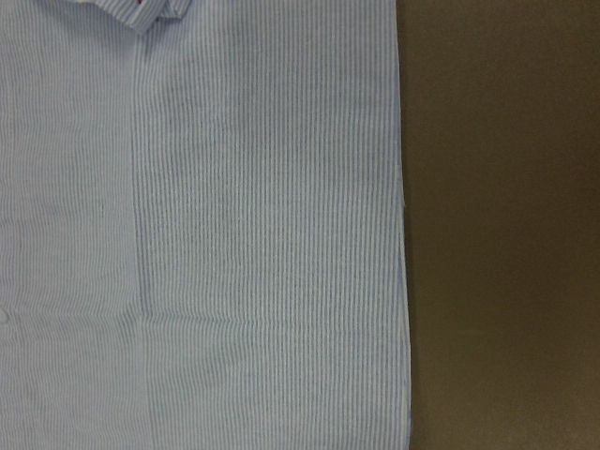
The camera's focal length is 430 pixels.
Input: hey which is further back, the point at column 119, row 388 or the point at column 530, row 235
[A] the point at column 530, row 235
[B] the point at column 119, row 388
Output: [B] the point at column 119, row 388
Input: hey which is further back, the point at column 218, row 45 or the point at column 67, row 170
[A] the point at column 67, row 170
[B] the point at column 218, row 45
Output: [A] the point at column 67, row 170
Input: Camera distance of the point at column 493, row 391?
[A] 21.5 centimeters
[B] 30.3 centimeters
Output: [A] 21.5 centimeters
